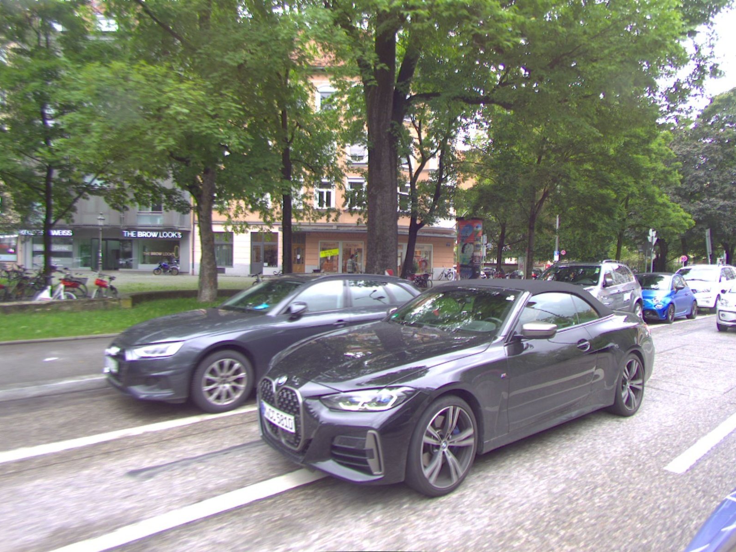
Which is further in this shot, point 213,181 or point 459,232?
point 459,232

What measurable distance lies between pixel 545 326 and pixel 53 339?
7.78 m

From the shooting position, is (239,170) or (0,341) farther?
(239,170)

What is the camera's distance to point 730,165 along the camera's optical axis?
34.9 m

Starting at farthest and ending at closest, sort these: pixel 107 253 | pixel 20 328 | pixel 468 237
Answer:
1. pixel 107 253
2. pixel 468 237
3. pixel 20 328

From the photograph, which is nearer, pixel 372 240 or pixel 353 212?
pixel 372 240

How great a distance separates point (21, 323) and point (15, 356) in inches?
109

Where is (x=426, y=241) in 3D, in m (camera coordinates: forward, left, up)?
(37.41, -4.85, 2.70)

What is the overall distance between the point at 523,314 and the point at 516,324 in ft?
2.61

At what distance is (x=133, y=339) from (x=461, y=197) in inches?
959

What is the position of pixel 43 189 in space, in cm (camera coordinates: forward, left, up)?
(1398, 985, 252)

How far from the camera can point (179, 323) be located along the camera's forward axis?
16.4 ft

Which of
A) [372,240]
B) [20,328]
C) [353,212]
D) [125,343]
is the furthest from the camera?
[353,212]

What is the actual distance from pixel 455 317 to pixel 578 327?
1.55 metres

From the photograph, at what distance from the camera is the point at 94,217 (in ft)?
114

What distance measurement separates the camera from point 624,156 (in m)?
18.3

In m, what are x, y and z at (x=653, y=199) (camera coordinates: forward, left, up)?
(23.50, -14.87, 3.82)

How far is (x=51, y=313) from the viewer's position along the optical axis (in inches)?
421

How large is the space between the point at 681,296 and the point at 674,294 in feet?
1.55

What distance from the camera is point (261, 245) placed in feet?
116

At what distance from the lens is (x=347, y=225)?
115 feet

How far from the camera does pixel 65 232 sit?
35.3m

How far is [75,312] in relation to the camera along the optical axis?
1100 cm
